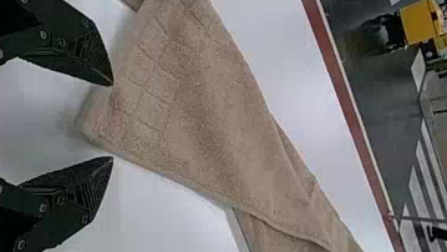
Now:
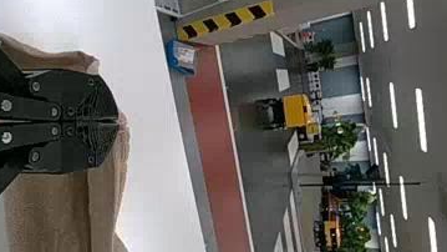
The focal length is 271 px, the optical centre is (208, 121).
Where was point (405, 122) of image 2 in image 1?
out of view
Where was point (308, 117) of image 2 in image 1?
[439, 27]
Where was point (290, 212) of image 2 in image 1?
[424, 145]
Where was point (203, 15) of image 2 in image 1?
out of view
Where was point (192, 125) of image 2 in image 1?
hidden
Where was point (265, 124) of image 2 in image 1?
[379, 47]
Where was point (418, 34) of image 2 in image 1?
out of view
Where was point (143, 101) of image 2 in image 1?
[276, 8]
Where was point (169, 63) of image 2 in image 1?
hidden
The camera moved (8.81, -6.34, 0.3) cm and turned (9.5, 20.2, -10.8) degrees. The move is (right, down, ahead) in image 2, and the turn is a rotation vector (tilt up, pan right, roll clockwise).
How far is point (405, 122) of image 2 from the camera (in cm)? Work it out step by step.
In image 1: out of view, so can't triangulate
Depth ≈ 665.3 cm
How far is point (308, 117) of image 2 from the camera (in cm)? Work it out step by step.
In image 1: (439, 27)
Lens distortion: small
Corrected for the turn = (439, 27) rotated by (-9.5, -20.2, 10.8) degrees = (311, 115)
Disparity in x = 311 - 308 = 3 px, too small to triangulate
Depth ≈ 460.4 cm
